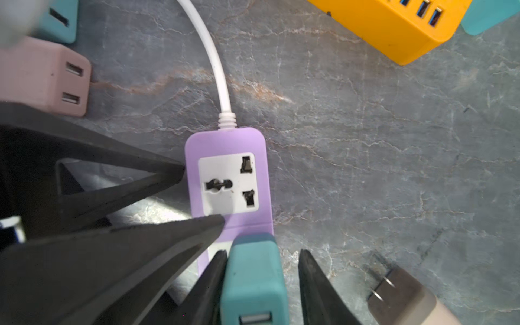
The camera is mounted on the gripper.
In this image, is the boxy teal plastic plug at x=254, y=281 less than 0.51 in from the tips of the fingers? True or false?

false

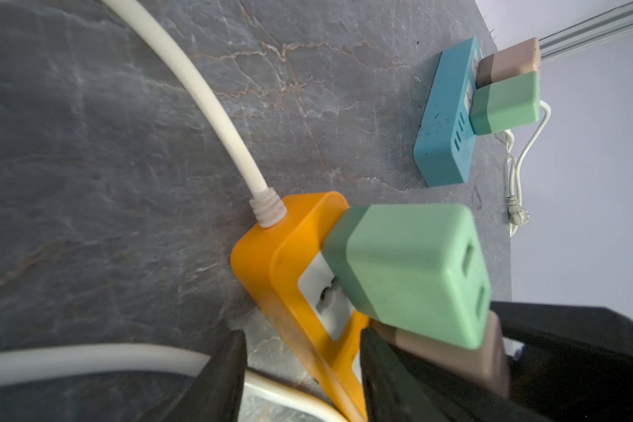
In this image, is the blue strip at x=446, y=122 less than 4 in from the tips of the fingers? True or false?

false

